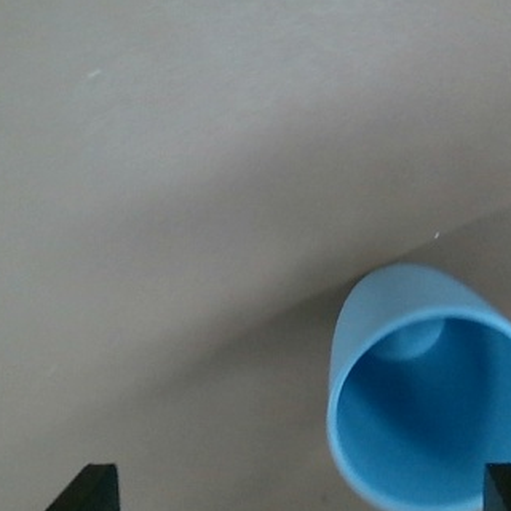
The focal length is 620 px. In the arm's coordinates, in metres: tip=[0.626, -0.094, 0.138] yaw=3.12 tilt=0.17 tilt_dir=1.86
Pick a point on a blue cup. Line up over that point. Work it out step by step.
Blue cup: at (441, 392)
Spot straight below the gripper: (305, 291)
Gap right in the picture ≈ 0.064 m
Gap up in the picture ≈ -0.043 m
Picture right, in the arm's axes = (cos(yaw), sin(yaw)) = (cos(3.12), sin(3.12)) = (-1.000, 0.022)
Picture up, in the arm's axes = (-sin(yaw), cos(yaw)) = (-0.022, -1.000)
Move = gap right × picture right + gap up × picture up = 0.064 × (-1.000, 0.022) + (-0.043) × (-0.022, -1.000) = (-0.063, 0.044) m
New position = tip + move = (0.626, -0.094) + (-0.063, 0.044) = (0.563, -0.050) m
Distance to move = √((-0.063)² + 0.044²) = 0.077 m
Lined up before the move (within 0.02 m)? 0.077 ≥ 0.02, so no
